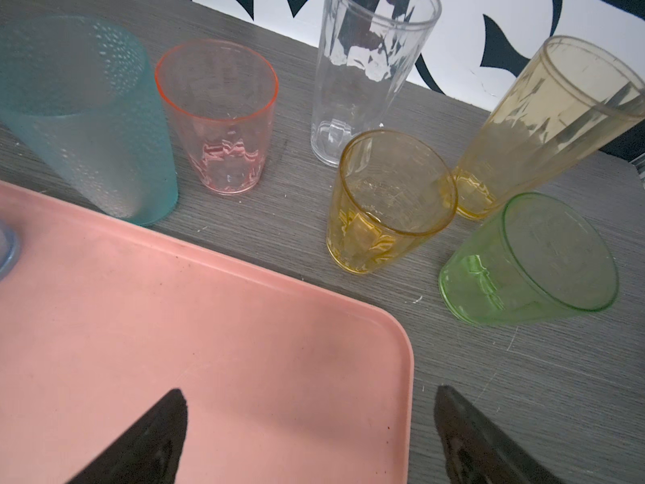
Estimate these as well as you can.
To get the frosted teal tumbler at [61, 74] closer to the gripper, should someone slide it left or right in the camera image?

right

If the frosted teal tumbler were shoved to the left across the picture, would it head toward the edge or the middle?

the edge

